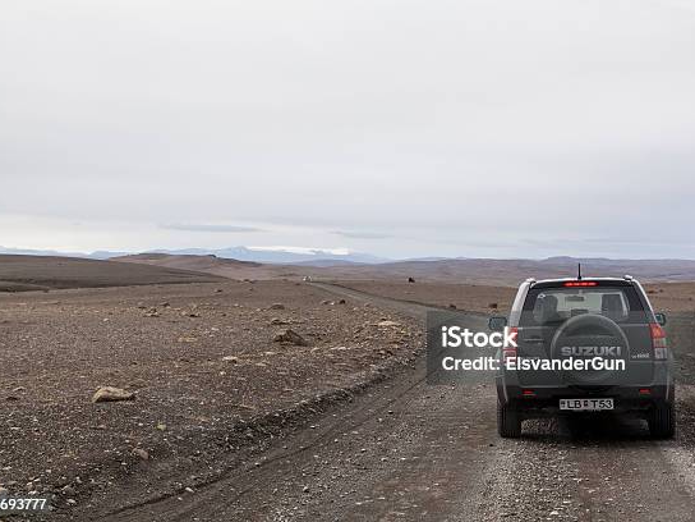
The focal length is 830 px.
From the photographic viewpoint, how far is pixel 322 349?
19757 mm

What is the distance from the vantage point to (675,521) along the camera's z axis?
655 cm

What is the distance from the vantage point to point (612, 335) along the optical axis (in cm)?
957

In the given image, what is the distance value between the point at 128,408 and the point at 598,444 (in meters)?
5.95

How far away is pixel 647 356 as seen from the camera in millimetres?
9604

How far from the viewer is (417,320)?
32379 mm

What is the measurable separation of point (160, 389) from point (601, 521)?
7.76 metres

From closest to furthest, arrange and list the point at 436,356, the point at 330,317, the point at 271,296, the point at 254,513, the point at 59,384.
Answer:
the point at 254,513
the point at 59,384
the point at 436,356
the point at 330,317
the point at 271,296

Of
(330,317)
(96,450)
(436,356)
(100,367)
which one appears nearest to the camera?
(96,450)

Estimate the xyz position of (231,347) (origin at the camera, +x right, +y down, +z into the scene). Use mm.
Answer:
(-2748, 2051, 19828)

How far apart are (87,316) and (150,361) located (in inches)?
594

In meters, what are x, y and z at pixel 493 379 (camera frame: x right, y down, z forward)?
(2.94, 2.38, 16.70)

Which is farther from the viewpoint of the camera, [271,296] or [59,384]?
[271,296]

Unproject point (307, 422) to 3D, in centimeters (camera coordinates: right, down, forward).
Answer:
(-56, 224, 1154)

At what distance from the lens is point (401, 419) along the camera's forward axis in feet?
39.0

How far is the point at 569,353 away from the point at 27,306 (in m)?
35.8

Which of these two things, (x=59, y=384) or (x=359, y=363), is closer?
(x=59, y=384)

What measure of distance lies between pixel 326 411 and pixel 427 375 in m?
5.05

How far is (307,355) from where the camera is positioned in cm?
1839

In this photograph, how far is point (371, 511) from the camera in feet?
23.2

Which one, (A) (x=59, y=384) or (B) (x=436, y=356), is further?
(B) (x=436, y=356)

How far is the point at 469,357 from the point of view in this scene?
21.4 metres

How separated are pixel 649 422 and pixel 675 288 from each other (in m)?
73.8
